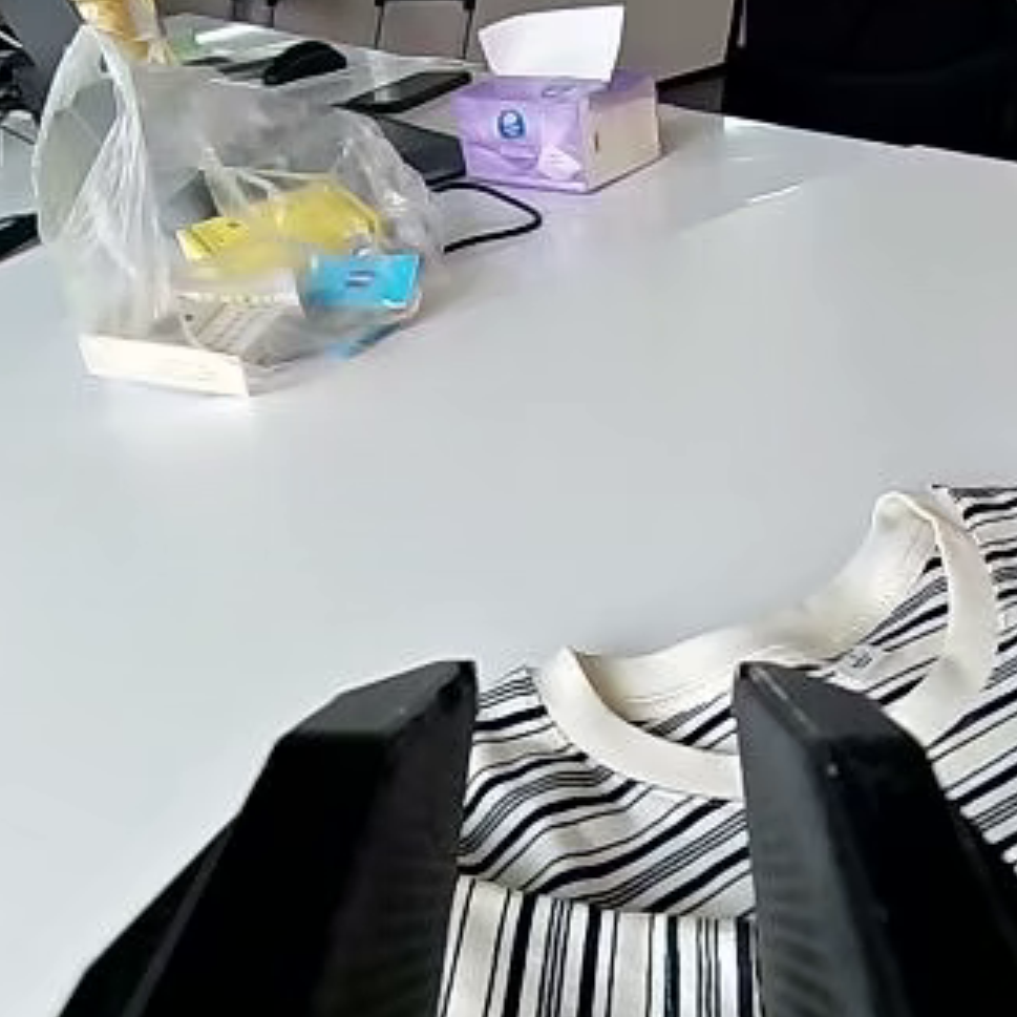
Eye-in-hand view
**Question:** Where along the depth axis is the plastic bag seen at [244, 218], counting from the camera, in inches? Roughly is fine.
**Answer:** 20 inches or so.

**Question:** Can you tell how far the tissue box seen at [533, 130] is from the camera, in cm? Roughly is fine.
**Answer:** The tissue box seen at [533, 130] sits about 69 centimetres away.

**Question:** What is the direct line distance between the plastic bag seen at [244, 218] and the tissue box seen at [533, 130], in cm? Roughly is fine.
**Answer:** Somewhere around 27 centimetres.

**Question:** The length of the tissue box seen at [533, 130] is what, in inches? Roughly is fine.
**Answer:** 6 inches end to end.

